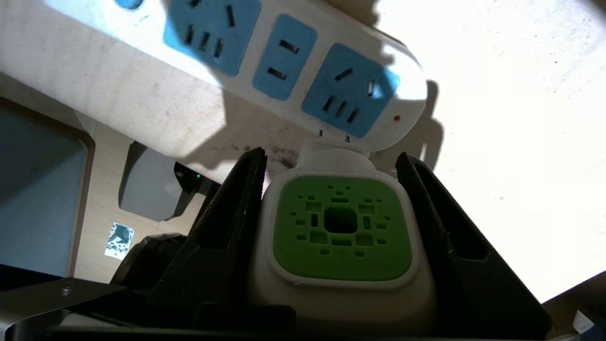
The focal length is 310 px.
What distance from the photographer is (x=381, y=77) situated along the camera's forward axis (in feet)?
0.509

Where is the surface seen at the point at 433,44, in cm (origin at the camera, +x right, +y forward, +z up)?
(6.7, 15.7, 6.5)

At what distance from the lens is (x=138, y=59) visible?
0.559 feet

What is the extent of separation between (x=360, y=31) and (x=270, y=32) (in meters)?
0.045

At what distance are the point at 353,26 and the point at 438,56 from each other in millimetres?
48

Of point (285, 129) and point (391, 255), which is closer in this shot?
point (391, 255)

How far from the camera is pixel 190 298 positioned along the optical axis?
69 millimetres

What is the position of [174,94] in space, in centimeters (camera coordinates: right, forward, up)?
(-7.6, 17.9, 4.5)

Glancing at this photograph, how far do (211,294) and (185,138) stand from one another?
141mm

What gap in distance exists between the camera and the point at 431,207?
0.315 ft

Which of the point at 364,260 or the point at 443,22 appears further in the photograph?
the point at 443,22

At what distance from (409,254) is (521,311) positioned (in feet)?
0.086

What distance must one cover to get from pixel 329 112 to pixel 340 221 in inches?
3.48

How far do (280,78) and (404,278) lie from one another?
11.9 centimetres

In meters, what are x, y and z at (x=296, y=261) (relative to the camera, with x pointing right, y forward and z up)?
(-0.002, 0.077, -0.023)

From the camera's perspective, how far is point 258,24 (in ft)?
0.497

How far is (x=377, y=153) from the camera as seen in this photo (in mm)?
183

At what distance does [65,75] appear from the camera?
0.589 ft

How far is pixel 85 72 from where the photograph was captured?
0.582 ft

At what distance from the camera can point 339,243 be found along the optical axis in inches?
3.22

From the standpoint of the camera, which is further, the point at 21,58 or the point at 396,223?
the point at 21,58
